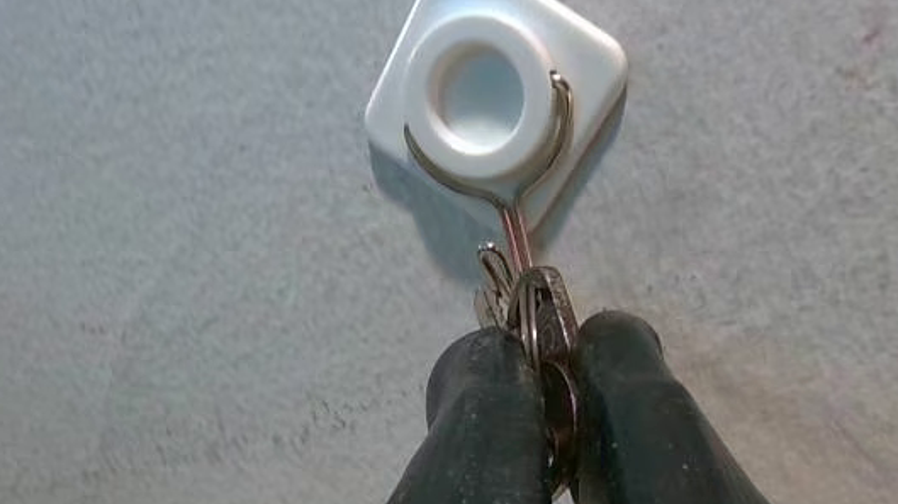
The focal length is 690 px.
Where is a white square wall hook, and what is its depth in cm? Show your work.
Position in the image: (469, 104)
Edge pixels: (401, 33), (584, 153)
Apparent size = sqrt((584 - 401)**2 + (153 - 33)**2) = 219 px
True size ~ 4.1 cm
Depth = focal length * true size / apparent size = 690 * 4.1 / 219 = 12.9 cm
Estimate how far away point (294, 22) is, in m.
0.137
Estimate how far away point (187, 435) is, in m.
0.182
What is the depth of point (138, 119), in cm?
15.7
